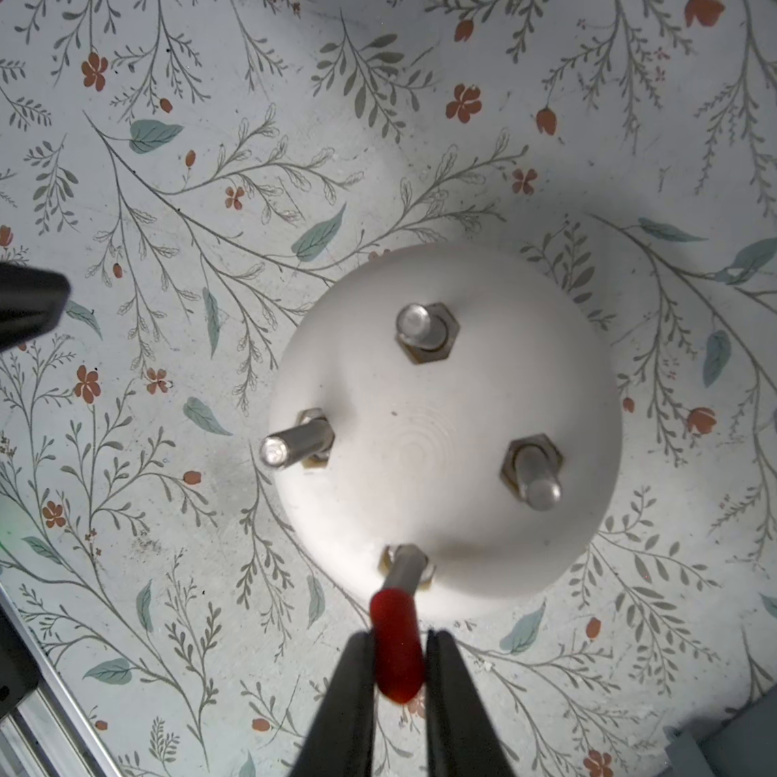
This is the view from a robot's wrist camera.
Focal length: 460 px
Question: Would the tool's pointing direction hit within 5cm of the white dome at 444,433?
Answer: Yes.

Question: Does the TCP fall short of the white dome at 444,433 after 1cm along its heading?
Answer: Yes.

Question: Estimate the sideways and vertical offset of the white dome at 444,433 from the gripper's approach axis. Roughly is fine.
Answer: Right: 1cm, then up: 3cm.

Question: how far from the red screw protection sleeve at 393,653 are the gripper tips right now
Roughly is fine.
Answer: 2cm.

